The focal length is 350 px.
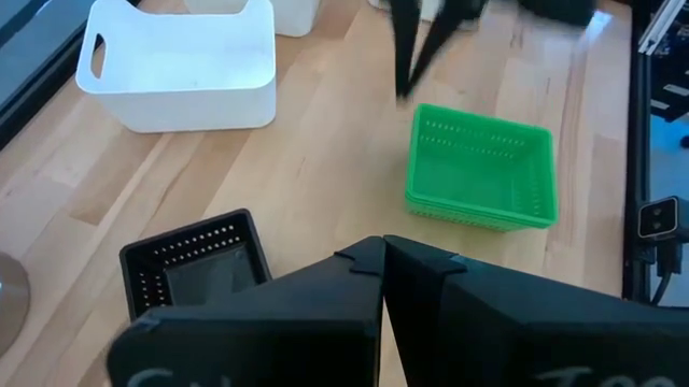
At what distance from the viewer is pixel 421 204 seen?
357 millimetres

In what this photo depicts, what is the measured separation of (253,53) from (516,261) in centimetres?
42.4

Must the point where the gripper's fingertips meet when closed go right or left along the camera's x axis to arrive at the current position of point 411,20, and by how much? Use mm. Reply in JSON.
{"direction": "right", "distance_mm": 34}

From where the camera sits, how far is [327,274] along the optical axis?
0.066 meters

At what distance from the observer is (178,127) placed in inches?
16.09

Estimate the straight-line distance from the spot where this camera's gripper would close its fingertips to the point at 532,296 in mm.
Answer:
60

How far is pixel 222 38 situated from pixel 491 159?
379 mm

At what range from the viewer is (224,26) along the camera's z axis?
0.444 metres

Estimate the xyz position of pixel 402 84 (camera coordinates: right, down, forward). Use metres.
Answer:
(0.042, -0.087, 0.270)

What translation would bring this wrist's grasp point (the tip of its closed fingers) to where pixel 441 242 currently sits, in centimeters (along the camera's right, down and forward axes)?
(9.8, 3.3, 28.9)

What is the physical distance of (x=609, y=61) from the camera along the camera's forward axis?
0.556 m

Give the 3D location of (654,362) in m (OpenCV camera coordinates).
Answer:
(0.031, 0.017, 0.035)

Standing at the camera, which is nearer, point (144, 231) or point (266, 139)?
point (144, 231)

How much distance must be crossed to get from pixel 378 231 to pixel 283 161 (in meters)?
0.140

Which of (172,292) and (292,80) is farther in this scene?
(292,80)

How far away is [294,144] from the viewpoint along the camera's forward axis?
16.93 inches

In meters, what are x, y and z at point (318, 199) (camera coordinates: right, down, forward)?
(-0.034, 0.003, 0.404)

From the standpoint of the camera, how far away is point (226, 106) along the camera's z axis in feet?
1.262

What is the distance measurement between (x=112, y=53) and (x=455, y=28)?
39.0 centimetres

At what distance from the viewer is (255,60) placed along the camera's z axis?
1.534 feet

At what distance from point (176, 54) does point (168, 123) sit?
0.125 m

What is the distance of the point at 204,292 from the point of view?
345 mm

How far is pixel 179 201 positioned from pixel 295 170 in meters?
0.134

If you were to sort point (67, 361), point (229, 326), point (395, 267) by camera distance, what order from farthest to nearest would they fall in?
point (67, 361) > point (395, 267) > point (229, 326)

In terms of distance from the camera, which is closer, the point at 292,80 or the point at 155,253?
the point at 155,253

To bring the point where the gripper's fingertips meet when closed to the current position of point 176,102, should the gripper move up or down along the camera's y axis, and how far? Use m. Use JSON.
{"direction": "up", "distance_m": 0.119}

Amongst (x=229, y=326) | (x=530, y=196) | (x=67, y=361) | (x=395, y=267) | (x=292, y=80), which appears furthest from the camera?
(x=292, y=80)
